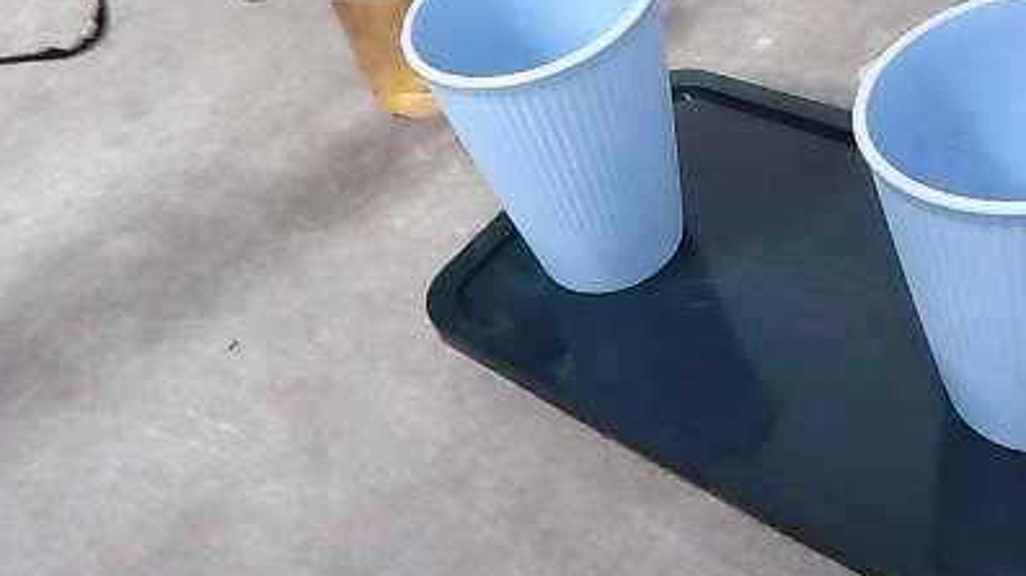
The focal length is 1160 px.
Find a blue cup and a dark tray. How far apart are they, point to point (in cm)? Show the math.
Blue cup: at (536, 37), depth ~ 40.6 cm
Dark tray: at (766, 370), depth ~ 38.1 cm
Difference across the image ~ 13.9 cm
Depth difference = 40.6 - 38.1 = 2.5 cm
Straight-line distance = sqrt(difference across the image**2 + depth difference**2) = sqrt(13.9**2 + 2.5**2) = 14.1 cm
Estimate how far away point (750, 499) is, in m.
0.35
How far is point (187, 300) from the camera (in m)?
0.50
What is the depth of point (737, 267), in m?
0.41
